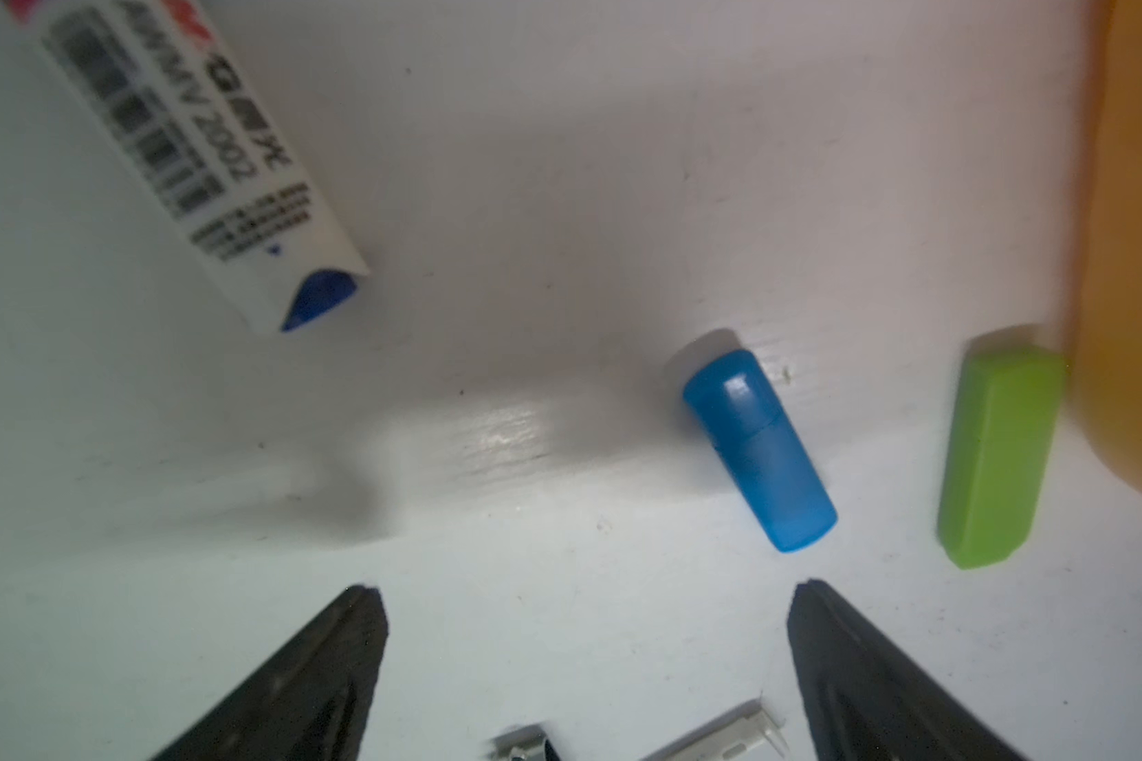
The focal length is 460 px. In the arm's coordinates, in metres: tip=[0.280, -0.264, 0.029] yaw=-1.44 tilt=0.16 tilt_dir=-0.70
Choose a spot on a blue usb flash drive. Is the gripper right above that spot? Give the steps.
Blue usb flash drive: pixel (760, 443)
Spot straight below the gripper: (585, 535)
Offset right in the image ~ 0.037 m
Offset up in the image ~ 0.027 m
Image right, in the arm's axes = (cos(yaw), sin(yaw)) = (cos(-1.44), sin(-1.44)) = (0.130, -0.991)
Image up, in the arm's axes = (-sin(yaw), cos(yaw)) = (0.991, 0.130)
Move = offset right * image right + offset up * image up = 0.037 * (0.130, -0.991) + 0.027 * (0.991, 0.130) = (0.032, -0.033) m
New position = tip + move = (0.280, -0.264) + (0.032, -0.033) = (0.312, -0.297) m
Distance to move = sqrt(0.032**2 + (-0.033)**2) = 0.046 m
Lined up (within 0.02 m)? 0.046 >= 0.02, so no
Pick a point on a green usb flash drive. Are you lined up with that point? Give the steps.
Green usb flash drive: pixel (999, 450)
Spot straight below the gripper: (585, 535)
Offset right in the image ~ 0.095 m
Offset up in the image ~ 0.021 m
Image right, in the arm's axes = (cos(yaw), sin(yaw)) = (cos(-1.44), sin(-1.44)) = (0.130, -0.991)
Image up, in the arm's axes = (-sin(yaw), cos(yaw)) = (0.991, 0.130)
Move = offset right * image right + offset up * image up = 0.095 * (0.130, -0.991) + 0.021 * (0.991, 0.130) = (0.033, -0.091) m
New position = tip + move = (0.280, -0.264) + (0.033, -0.091) = (0.313, -0.355) m
Distance to move = sqrt(0.033**2 + (-0.091)**2) = 0.097 m
Lined up (within 0.02 m)? 0.097 >= 0.02, so no
